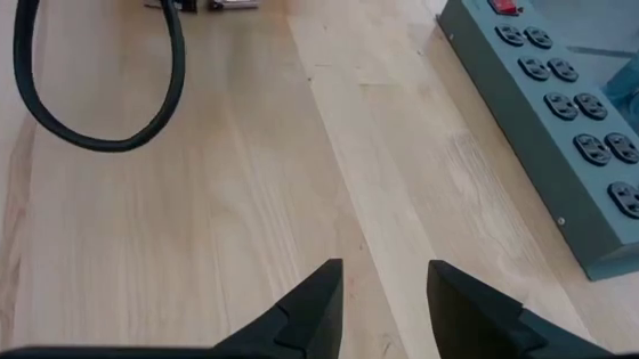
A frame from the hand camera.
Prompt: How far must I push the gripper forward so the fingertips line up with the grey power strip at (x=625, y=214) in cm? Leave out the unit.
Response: 16.0

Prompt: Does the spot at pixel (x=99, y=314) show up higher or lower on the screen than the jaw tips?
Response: lower

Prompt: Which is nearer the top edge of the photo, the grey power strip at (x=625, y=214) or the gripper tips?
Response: the grey power strip at (x=625, y=214)

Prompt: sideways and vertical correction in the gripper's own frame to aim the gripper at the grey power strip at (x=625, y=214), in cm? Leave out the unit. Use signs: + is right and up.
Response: [19.3, -4.6]

